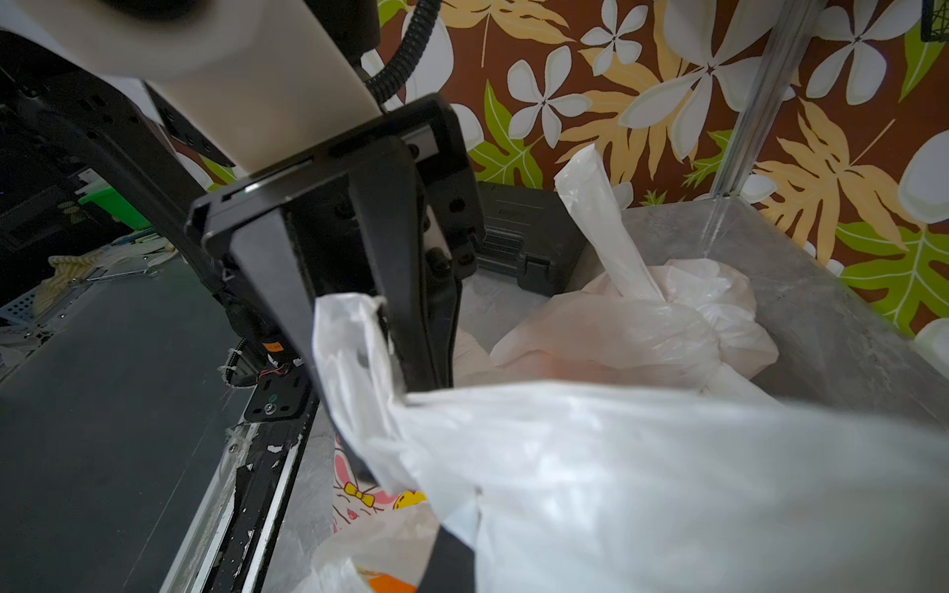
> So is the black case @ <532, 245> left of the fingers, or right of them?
Right
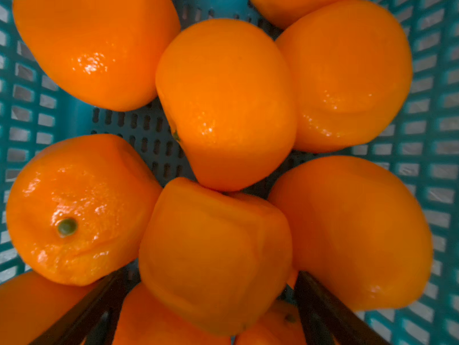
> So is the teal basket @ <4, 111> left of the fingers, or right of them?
Left
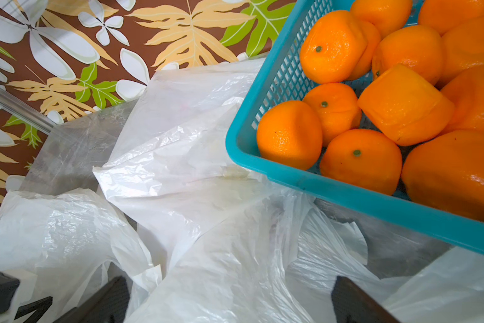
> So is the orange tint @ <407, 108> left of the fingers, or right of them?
Right
